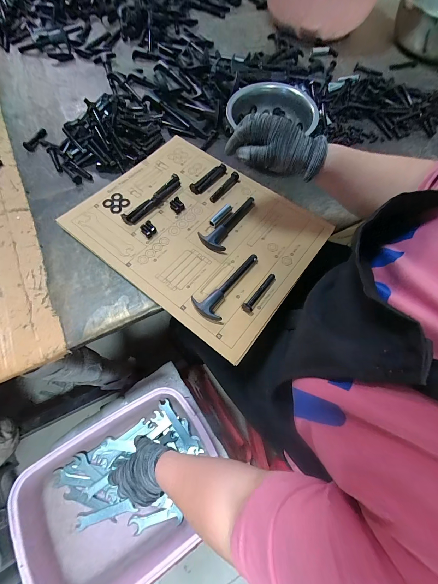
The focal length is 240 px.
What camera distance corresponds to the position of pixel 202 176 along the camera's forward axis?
0.483 metres

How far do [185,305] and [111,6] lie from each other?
3.530ft

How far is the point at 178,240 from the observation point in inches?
16.47

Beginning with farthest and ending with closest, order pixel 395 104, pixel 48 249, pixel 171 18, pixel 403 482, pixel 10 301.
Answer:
pixel 171 18, pixel 395 104, pixel 48 249, pixel 10 301, pixel 403 482

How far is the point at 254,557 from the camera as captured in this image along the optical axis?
0.650 ft

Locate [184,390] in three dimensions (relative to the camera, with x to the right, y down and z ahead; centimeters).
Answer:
(-7.3, 20.9, 52.1)

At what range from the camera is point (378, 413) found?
0.490ft

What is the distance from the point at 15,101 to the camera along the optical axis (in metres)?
0.573

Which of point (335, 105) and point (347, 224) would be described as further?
point (335, 105)

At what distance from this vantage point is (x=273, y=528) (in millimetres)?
180

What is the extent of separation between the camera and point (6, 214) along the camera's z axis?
1.451 feet

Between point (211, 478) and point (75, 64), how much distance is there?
983mm

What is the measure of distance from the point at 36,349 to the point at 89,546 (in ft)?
1.201

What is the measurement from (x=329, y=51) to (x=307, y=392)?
0.969 m

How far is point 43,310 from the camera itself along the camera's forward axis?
1.208 ft

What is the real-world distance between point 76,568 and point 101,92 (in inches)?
37.17

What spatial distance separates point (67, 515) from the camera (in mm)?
436

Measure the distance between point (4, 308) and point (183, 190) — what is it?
0.352 meters

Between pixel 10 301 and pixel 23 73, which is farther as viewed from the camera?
pixel 23 73

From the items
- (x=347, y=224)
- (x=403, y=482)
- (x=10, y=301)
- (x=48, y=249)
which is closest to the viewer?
(x=403, y=482)

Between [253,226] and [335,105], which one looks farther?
[335,105]

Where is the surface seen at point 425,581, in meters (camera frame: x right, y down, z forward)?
(0.082, 0.115, 0.097)

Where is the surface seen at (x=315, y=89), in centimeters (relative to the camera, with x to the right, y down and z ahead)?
(24.5, -51.7, 62.5)
